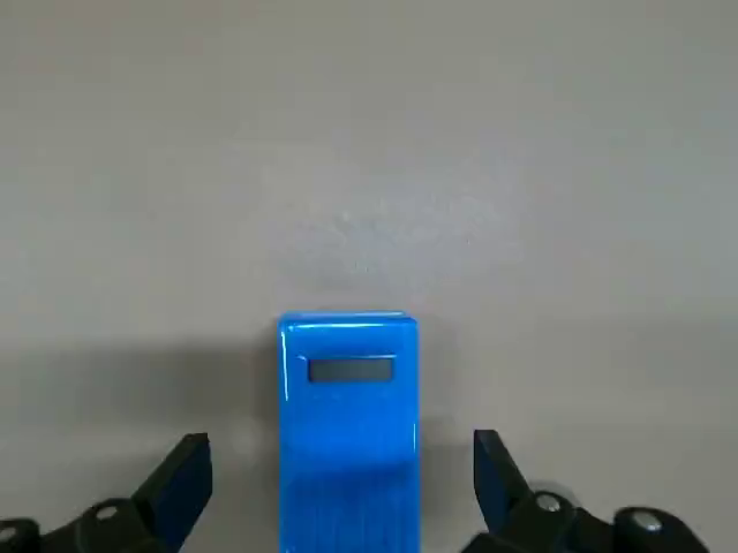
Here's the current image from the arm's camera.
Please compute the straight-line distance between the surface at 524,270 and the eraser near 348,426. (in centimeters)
10.7
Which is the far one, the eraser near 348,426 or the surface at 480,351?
surface at 480,351
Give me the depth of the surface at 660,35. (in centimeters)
21.9
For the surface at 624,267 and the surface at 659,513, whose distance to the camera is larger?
surface at 624,267
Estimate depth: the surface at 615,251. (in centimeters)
21.0
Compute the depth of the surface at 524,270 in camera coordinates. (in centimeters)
20.5
